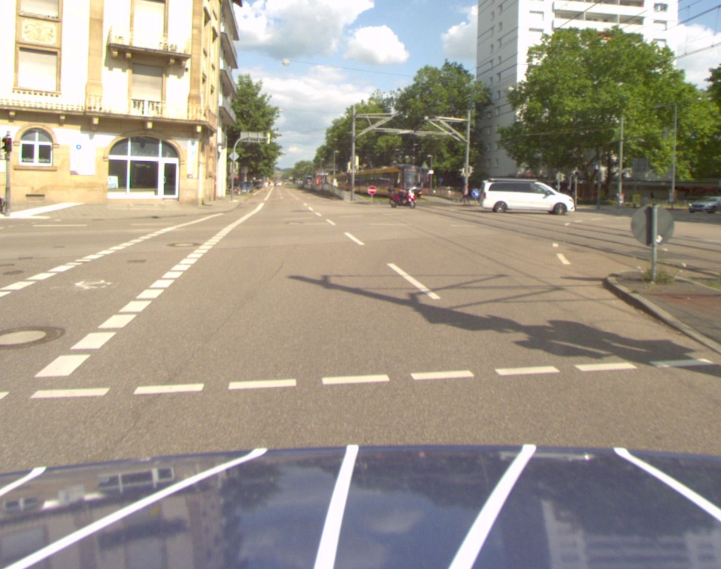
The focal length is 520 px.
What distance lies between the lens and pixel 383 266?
35.1ft

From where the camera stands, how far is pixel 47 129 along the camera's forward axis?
24.2 meters

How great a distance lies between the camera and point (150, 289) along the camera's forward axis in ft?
26.4

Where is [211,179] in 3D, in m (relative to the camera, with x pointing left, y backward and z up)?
(9.91, -33.54, 6.98)

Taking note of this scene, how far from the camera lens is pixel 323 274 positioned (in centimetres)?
941

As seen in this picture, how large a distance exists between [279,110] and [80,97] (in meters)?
35.4

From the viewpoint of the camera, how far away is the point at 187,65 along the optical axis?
26.9 metres

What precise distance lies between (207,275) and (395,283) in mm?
3234

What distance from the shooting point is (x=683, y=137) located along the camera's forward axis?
64.7 meters

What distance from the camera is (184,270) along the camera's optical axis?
966cm

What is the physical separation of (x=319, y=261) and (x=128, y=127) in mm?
20621

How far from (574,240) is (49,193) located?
23.7 meters

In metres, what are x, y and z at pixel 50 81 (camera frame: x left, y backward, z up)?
(15.31, -23.99, 9.90)

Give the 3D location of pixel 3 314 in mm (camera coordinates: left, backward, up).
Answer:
(4458, -6616, -344)

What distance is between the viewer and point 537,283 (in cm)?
906

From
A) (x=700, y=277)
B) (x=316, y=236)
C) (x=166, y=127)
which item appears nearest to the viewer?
(x=700, y=277)

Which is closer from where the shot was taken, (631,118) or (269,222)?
(269,222)

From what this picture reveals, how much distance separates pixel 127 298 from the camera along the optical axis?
7.45 meters

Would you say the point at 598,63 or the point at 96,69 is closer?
the point at 96,69

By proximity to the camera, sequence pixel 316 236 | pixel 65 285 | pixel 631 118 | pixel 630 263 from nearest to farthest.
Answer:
pixel 65 285 → pixel 630 263 → pixel 316 236 → pixel 631 118

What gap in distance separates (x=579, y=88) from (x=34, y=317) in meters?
60.4

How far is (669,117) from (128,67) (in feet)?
179

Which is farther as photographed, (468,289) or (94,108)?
(94,108)
